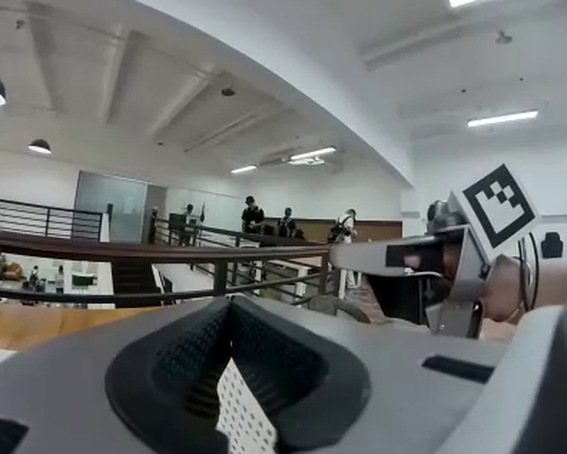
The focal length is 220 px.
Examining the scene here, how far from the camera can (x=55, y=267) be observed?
4051 millimetres

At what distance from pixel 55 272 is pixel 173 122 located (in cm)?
564.1

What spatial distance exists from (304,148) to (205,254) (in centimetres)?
511.0

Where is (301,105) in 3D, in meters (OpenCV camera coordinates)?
(0.186, -0.991, 1.636)

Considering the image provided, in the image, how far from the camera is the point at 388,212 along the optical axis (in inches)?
205.60

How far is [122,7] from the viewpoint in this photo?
514mm

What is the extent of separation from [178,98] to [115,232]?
4525 millimetres

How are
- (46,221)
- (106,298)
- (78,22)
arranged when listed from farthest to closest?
(46,221)
(78,22)
(106,298)

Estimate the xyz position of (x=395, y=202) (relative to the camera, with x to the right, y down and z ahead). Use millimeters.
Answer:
(2714, -515, 5140)

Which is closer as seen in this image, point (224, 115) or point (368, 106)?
point (368, 106)

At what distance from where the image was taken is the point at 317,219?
19.843 ft

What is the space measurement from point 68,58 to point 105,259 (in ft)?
14.251

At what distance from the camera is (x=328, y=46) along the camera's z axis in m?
1.896

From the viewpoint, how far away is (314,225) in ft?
19.848

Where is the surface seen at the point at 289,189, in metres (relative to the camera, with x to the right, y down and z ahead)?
(0.213, -1.108, 6.498)

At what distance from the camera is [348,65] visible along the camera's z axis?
2.249m

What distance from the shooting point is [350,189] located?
5.710 m

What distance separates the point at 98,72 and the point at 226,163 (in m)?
4.657

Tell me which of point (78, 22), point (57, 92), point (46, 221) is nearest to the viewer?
point (78, 22)

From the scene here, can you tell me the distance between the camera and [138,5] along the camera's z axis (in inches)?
21.05

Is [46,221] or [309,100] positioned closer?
[309,100]

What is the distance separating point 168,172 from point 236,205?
2484 millimetres
